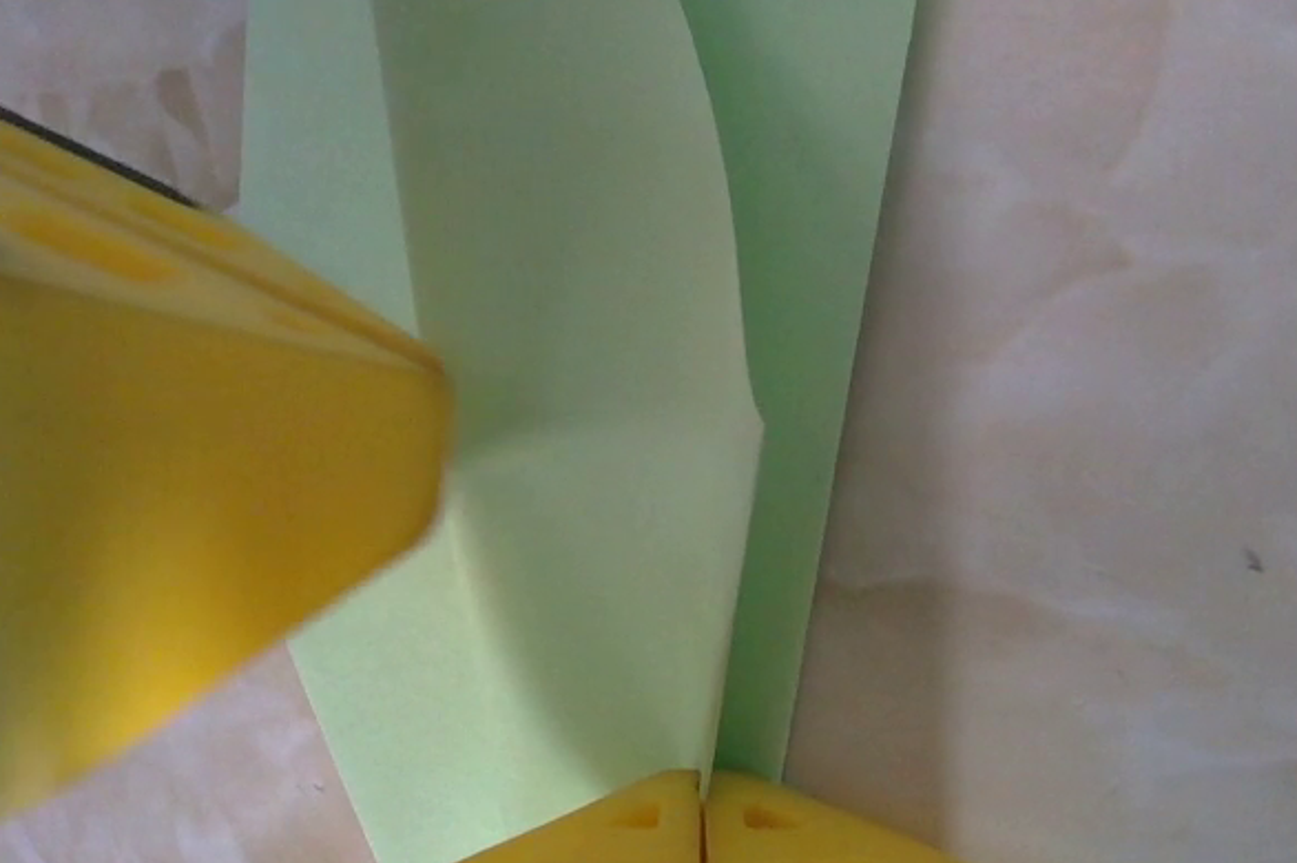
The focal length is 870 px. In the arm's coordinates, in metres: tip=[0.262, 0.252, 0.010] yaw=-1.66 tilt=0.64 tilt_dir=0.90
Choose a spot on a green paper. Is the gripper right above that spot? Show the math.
Green paper: pixel (797, 27)
Where the gripper would land: (708, 811)
Offset right in the picture ≈ 0.010 m
Offset up in the picture ≈ 0.079 m
Picture right, in the arm's axes = (cos(yaw), sin(yaw)) = (cos(-1.66), sin(-1.66)) = (-0.089, -0.996)
Picture up, in the arm's axes = (-sin(yaw), cos(yaw)) = (0.996, -0.089)
Move = offset right · picture right + offset up · picture up = 0.010 · (-0.089, -0.996) + 0.079 · (0.996, -0.089) = (0.078, -0.017) m
Target = tip + move = (0.262, 0.252) + (0.078, -0.017) = (0.340, 0.235) m
Distance to move = √(0.078² + (-0.017)²) = 0.080 m
Lined up (within 0.02 m)? 0.080 ≥ 0.02, so no
